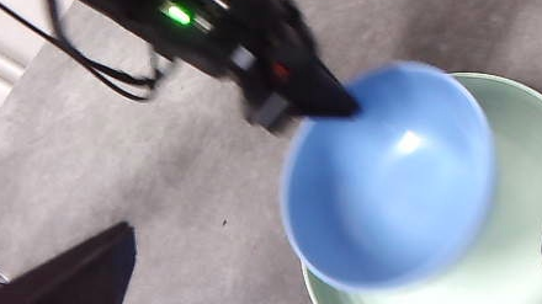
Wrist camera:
### How far forward must the end effector still travel before its fingertips come level with the bowl at (x=389, y=171)? Use inches. Return JSON.
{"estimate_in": 8.9}

### Relative to the gripper, how far over to the left or right is the bowl at (x=389, y=171)? Use inches. Return JSON. Positive means right.
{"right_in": 1.3}

